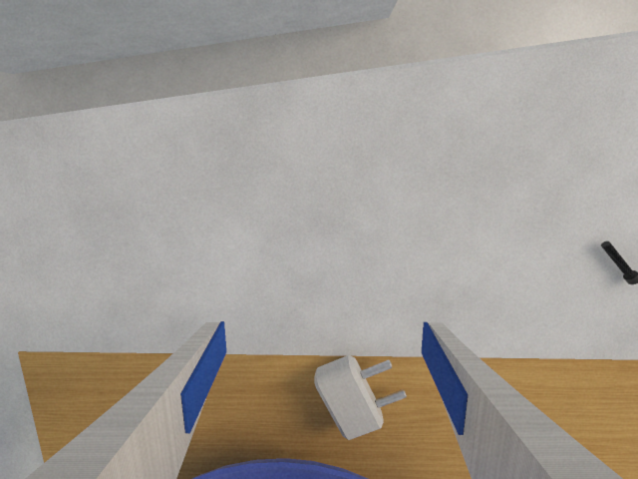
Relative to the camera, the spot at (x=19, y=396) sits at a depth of 0.210m.
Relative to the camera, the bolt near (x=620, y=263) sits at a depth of 0.177m.
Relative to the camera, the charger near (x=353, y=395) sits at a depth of 0.185m.
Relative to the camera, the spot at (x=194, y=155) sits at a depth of 0.173m.
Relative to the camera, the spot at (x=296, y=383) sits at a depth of 0.203m.
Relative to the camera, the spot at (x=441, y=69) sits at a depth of 0.161m.
